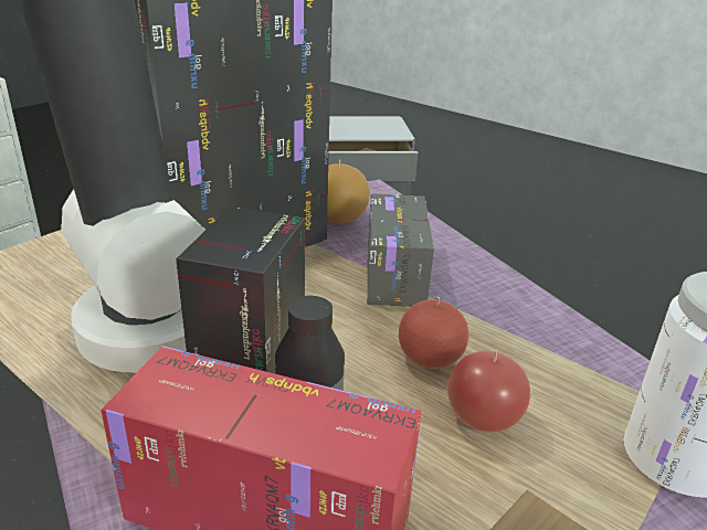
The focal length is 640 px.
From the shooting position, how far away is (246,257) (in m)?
0.431

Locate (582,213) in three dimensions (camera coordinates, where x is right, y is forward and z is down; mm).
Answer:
(965, 2677, -216)

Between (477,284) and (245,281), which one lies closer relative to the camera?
(245,281)

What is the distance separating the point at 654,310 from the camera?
6.725 ft

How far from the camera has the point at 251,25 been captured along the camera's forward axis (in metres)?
0.606

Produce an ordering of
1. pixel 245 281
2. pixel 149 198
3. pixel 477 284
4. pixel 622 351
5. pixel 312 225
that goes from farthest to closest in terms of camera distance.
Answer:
pixel 312 225 → pixel 477 284 → pixel 622 351 → pixel 149 198 → pixel 245 281

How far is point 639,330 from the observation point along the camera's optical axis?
6.395 ft

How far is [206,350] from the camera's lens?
0.462m

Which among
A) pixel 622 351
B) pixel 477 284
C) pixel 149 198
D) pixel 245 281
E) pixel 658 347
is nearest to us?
pixel 245 281

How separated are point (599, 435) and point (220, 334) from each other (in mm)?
316

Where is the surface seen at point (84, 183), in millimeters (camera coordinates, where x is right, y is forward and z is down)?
(-210, 496, -63)

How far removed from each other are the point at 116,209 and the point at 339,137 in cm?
143.1

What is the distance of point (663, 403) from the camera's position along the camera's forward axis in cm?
44.9

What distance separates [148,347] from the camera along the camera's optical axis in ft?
1.789

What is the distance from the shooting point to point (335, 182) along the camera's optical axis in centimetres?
79.0

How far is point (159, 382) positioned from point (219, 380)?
0.037 m

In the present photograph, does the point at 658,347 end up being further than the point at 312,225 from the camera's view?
No

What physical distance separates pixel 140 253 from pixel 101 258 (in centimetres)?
3.1

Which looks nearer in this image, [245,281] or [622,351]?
[245,281]

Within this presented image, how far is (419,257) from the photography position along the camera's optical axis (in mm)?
640

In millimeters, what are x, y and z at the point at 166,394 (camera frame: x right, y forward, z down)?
(-116, 393, 80)

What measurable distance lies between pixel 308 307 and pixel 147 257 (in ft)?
0.547

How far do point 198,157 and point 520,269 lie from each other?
1.781 meters
